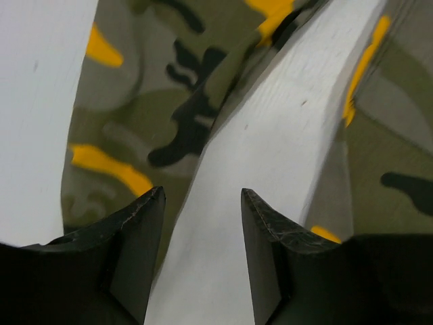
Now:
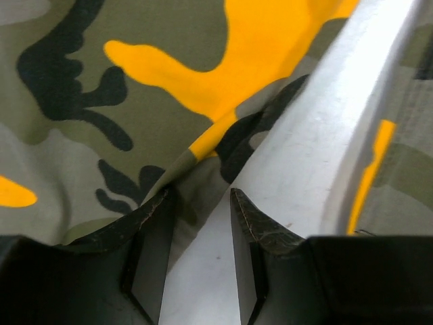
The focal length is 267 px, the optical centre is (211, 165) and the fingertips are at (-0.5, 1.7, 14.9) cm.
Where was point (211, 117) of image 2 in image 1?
[268, 11]
